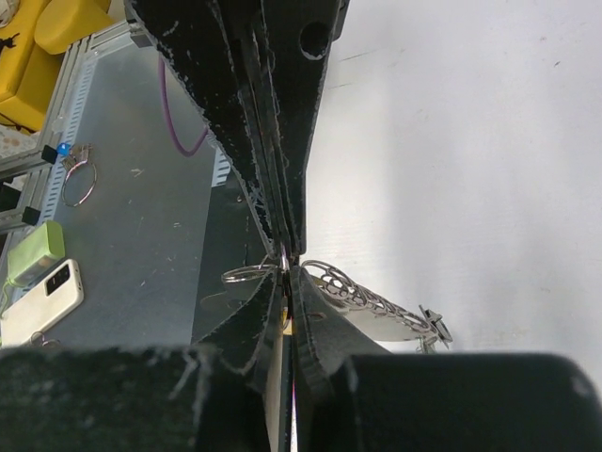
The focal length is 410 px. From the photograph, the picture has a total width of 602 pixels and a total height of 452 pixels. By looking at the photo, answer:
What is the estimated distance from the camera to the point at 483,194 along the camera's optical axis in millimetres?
390

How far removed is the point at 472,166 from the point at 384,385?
41.3 centimetres

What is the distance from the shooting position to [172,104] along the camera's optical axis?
64.8 cm

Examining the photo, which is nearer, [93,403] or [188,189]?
[93,403]

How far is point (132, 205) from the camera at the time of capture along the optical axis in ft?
1.979

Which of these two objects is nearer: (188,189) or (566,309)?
(566,309)

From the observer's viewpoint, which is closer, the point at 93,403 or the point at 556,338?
the point at 93,403

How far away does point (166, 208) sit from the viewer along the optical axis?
0.569 meters

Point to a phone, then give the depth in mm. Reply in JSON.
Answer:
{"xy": [41, 301], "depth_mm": 598}

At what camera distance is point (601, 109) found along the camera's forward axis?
37.2 cm

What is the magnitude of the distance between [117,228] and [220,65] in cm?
56.1

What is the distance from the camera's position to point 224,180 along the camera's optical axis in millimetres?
540

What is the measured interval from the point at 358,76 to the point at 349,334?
0.472 metres

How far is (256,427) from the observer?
0.055 m

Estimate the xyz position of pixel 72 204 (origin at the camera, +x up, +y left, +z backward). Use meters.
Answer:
(0.035, 0.382, -0.667)

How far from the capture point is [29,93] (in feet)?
6.816

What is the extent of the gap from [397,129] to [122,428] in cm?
45.9

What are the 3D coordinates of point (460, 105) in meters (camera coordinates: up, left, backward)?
(0.127, -0.168, -0.433)
